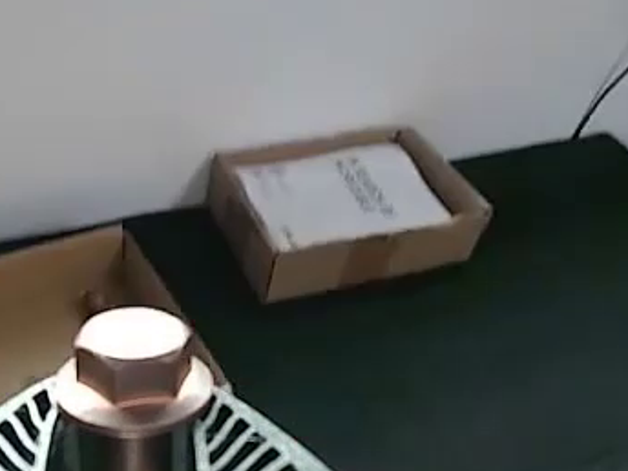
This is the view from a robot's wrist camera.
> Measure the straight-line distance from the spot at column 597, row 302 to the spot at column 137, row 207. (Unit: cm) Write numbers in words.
Thirty-six centimetres.
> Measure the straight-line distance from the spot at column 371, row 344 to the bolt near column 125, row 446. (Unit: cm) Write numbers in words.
Forty-seven centimetres.
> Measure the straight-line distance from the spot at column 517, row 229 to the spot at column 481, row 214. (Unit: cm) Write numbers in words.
Nine centimetres.
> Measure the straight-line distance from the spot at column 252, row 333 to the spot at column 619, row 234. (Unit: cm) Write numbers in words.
Thirty-six centimetres.
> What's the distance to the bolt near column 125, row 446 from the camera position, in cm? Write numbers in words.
Eleven centimetres.
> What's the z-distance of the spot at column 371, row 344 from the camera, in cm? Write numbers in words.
Fifty-seven centimetres.
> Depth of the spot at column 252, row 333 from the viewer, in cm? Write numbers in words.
Fifty-five centimetres.
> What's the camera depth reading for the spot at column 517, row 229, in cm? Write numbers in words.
Seventy-one centimetres.
